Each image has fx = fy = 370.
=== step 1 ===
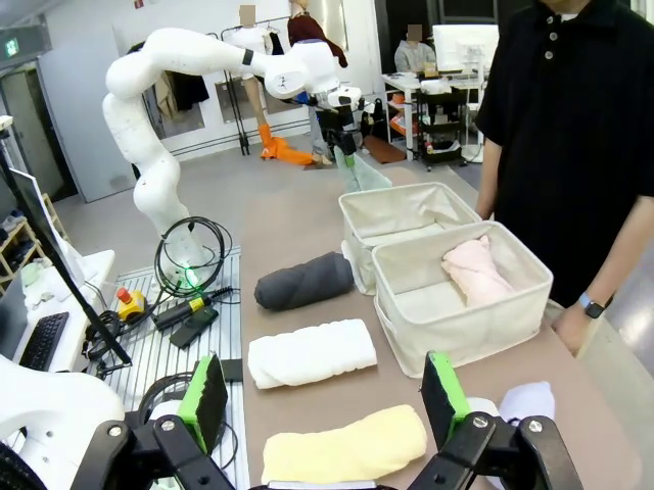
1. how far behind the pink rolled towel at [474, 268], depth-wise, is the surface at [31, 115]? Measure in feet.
around 8.4 ft
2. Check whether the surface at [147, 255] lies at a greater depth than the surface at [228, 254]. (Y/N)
Y
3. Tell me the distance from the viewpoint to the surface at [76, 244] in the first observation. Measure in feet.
around 10.1 ft
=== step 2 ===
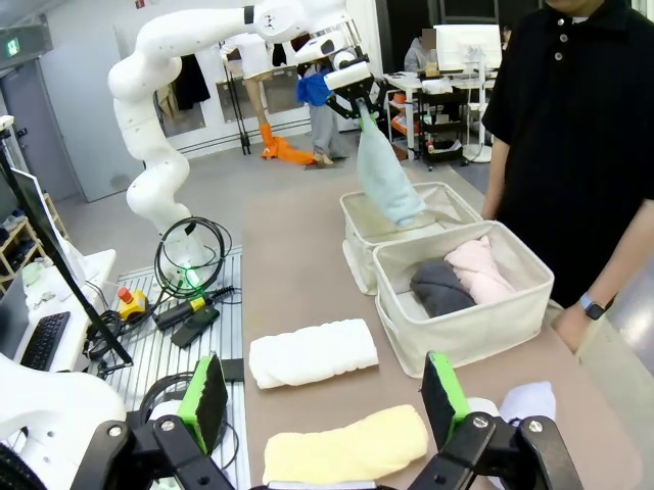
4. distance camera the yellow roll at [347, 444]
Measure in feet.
around 1.5 ft
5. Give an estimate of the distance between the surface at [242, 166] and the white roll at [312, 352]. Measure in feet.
around 11.7 ft
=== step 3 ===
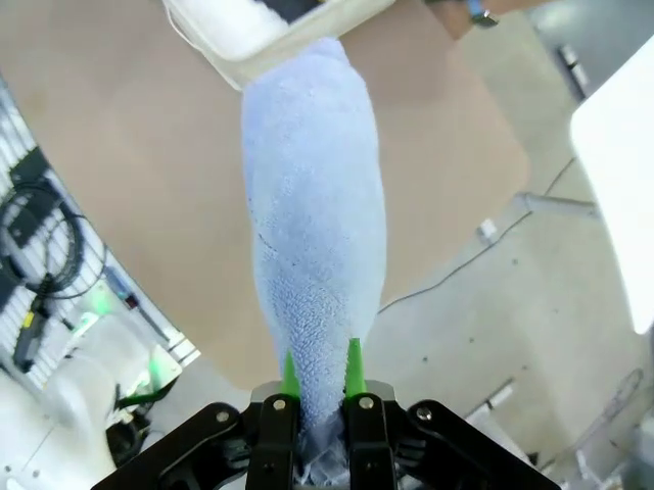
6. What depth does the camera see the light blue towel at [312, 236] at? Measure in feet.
around 0.5 ft
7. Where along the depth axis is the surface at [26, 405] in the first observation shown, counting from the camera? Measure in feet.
around 1.0 ft
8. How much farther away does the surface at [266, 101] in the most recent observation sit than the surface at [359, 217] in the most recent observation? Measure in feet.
around 0.1 ft
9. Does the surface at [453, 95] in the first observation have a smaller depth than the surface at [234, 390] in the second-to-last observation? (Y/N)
N
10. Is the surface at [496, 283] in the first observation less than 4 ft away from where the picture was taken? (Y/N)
Y
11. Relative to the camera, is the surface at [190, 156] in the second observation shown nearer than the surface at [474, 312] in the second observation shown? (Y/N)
N
